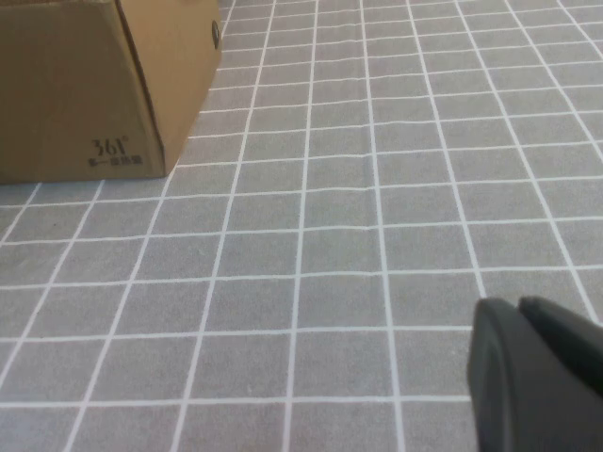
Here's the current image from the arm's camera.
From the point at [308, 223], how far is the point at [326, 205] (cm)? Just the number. 2.0
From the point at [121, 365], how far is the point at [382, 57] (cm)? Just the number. 36.2
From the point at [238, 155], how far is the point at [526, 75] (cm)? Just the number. 24.3
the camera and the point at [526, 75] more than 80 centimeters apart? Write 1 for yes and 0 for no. 0
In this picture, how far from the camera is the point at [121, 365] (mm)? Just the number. 281
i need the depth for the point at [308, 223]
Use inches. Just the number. 13.7
